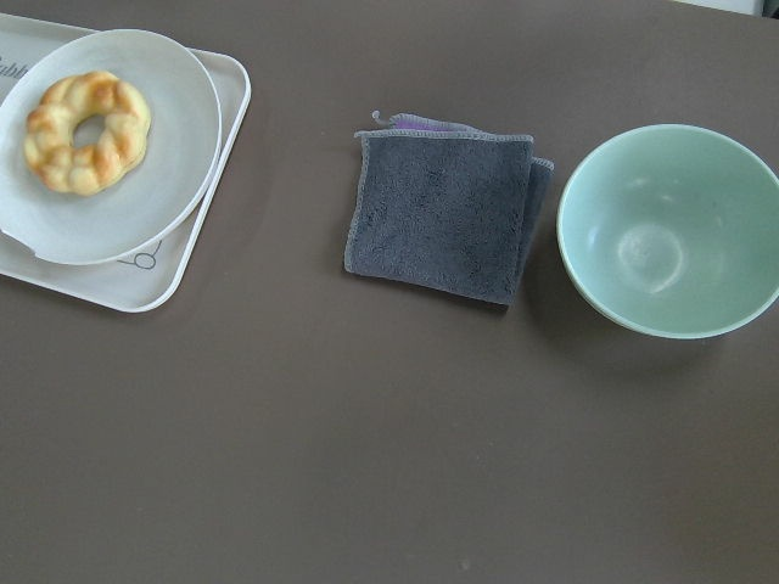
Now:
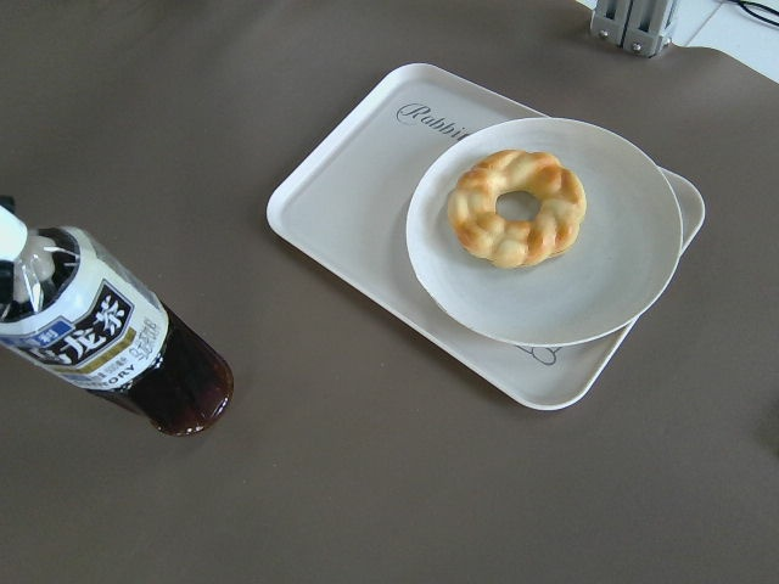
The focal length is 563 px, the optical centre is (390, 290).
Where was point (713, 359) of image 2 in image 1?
[282, 213]
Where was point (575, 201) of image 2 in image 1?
[128, 111]
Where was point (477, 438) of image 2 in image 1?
[105, 355]
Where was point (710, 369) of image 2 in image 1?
[280, 222]
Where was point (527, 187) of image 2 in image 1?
[93, 110]
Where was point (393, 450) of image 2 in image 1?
[37, 394]
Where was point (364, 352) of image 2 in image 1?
out of view
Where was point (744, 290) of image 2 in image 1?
[298, 142]
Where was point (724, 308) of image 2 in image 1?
[285, 164]
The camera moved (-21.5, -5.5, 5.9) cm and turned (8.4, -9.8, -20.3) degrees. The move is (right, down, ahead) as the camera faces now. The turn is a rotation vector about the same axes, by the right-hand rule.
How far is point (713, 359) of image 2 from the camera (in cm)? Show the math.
Match in image 1: (282, 213)
Lens distortion: small
With the camera's turn undone = (282, 213) rotated by (-8.4, 9.8, 20.3) degrees = (397, 280)
Parallax in x = 397 - 713 = -316 px
Pixels from centre = 397 - 390 = 7 px
Depth = (focal length · move right - pixels from centre · move ahead) / parallax = (563 · (-21.5) - 7 · 5.9) / (-316) = (-12104.5 - 41.3) / (-316) = -12145.8 / (-316) = 38.4 cm
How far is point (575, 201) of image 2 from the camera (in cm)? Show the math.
Match in image 1: (128, 111)
Lens distortion: small
With the camera's turn undone = (128, 111) rotated by (-8.4, 9.8, 20.3) degrees = (300, 148)
Parallax in x = 300 - 575 = -275 px
Pixels from centre = 300 - 390 = -90 px
Depth = (focal length · move right - pixels from centre · move ahead) / parallax = (563 · (-21.5) - (-90) · 5.9) / (-275) = (-12104.5 - (-531)) / (-275) = -11573.5 / (-275) = 42.1 cm
